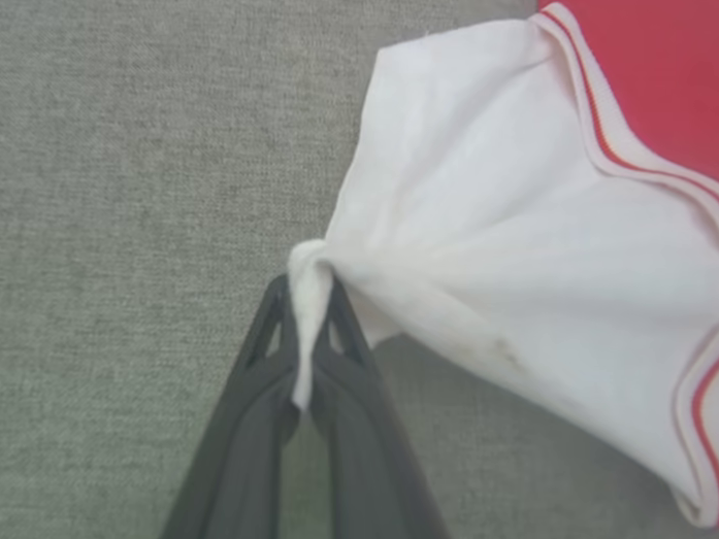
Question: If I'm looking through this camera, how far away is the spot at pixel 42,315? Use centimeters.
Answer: 11.6 centimeters

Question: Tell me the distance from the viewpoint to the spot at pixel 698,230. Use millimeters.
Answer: 137 millimeters

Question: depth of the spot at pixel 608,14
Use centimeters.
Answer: 18.1 centimeters

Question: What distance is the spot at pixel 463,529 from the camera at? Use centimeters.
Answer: 11.8 centimeters

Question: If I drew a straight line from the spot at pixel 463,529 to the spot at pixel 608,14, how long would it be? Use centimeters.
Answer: 17.5 centimeters

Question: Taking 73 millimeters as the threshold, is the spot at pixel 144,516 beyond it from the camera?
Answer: yes

